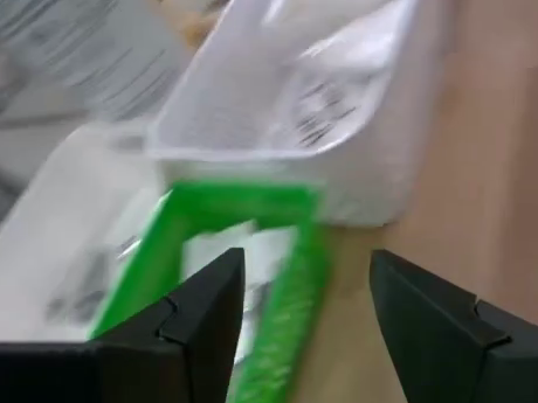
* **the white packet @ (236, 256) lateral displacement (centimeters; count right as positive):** -2.0
